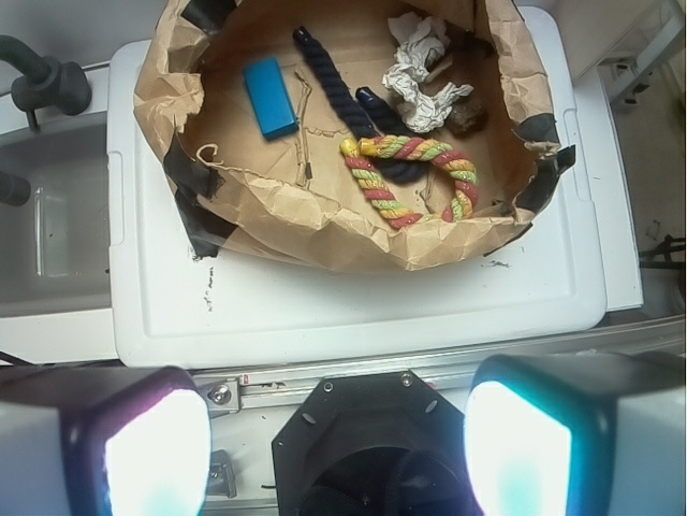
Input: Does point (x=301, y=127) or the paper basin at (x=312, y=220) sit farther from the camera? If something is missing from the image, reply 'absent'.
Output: point (x=301, y=127)
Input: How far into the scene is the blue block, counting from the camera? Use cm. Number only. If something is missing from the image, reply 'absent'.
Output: 29.3
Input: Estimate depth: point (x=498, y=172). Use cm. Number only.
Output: 28.5
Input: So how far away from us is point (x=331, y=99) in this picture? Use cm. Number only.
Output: 29.7
